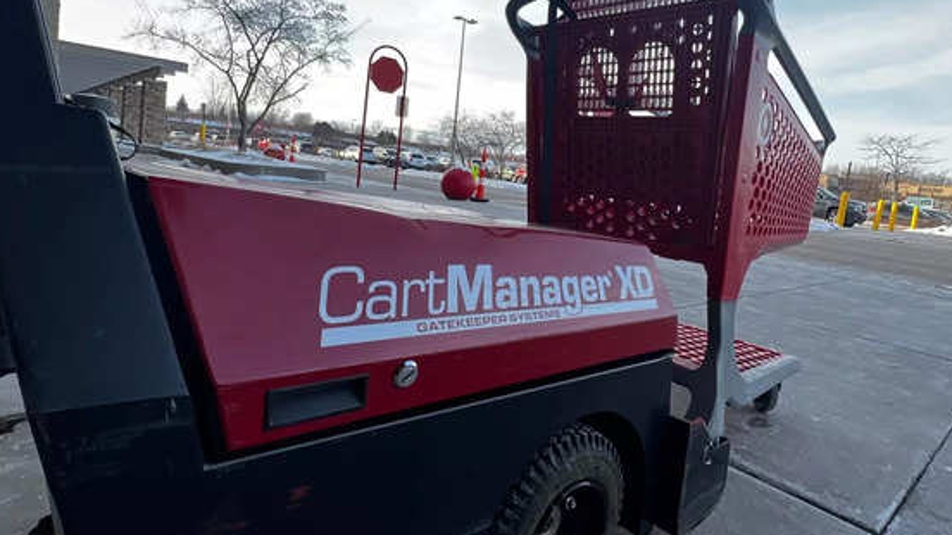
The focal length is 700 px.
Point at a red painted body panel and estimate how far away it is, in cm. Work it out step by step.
Position in the image: (350, 273)
Endpoints: (180, 278), (671, 320)
Size in pixels = sqrt((671 - 180)**2 + (320 - 278)**2) = 493 px
Actual size ~ 75.0 cm
Distance from the camera = focal length * actual size / size in pixels = 700 * 75.0 / 493 = 106.5 cm
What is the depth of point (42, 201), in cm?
87.2
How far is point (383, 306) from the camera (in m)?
1.07
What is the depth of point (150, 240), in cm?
94.2
